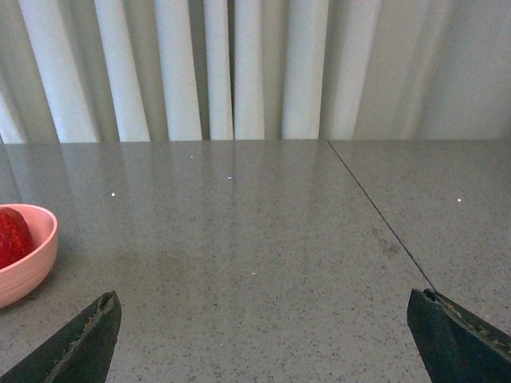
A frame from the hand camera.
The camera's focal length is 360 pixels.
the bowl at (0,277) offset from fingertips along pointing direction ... 143 millimeters
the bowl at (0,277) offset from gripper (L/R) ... Left 186 millimeters
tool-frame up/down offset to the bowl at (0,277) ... Down 111 millimeters
